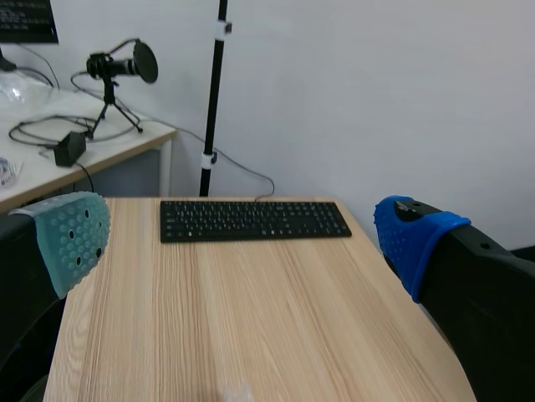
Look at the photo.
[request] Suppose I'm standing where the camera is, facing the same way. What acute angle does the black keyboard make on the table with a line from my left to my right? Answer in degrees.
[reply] 14 deg
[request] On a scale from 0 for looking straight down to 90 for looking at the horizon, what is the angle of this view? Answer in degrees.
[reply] 55 deg
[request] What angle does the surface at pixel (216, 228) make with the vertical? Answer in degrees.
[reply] 84 deg
